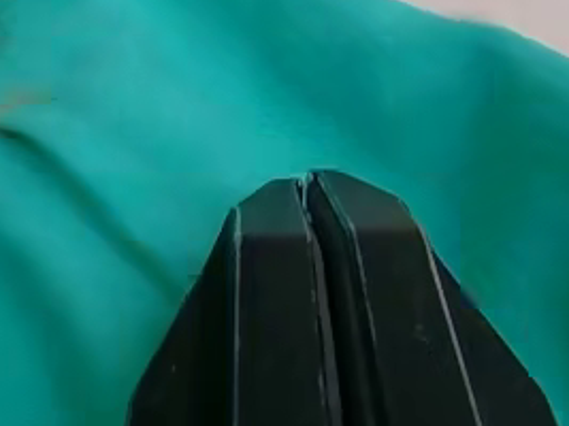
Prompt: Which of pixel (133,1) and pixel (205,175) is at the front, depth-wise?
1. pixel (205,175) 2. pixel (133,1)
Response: 1.

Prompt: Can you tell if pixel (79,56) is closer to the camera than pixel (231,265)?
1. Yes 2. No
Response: 2.

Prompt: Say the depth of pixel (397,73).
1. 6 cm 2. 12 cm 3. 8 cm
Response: 2.

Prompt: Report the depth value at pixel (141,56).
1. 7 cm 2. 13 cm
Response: 2.

